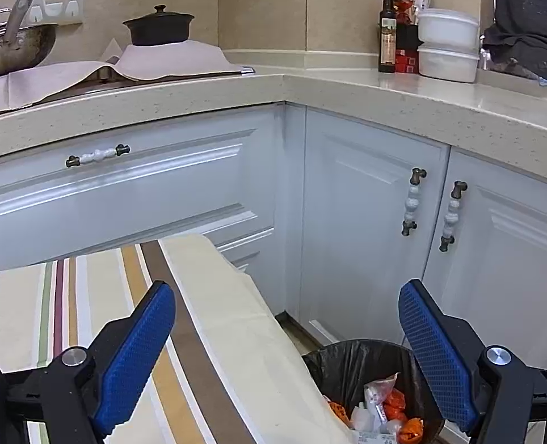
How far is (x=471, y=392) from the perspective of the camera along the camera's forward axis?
68mm

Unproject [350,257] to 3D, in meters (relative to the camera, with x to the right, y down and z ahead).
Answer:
(0.164, 0.077, 0.733)

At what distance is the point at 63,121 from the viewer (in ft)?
1.581

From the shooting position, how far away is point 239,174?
76.0 cm

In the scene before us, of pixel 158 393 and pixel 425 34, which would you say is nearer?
pixel 158 393

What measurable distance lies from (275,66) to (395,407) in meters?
0.875

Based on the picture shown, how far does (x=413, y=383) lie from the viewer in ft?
1.849

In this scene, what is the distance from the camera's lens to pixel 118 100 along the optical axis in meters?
0.523

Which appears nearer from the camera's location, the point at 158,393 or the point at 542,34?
the point at 158,393

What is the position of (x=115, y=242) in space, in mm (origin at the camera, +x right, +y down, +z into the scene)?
(-313, 44, 646)

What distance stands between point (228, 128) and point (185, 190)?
0.156m

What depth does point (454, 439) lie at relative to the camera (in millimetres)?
583

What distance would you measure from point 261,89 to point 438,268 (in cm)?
48.4

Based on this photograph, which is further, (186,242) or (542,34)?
(542,34)

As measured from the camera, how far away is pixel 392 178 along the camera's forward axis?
576 mm

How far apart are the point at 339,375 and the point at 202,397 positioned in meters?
0.385

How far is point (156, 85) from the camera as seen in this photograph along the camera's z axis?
55.7 cm

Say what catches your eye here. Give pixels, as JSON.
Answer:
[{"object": "striped cloth-covered worktop", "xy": [7, 363]}]
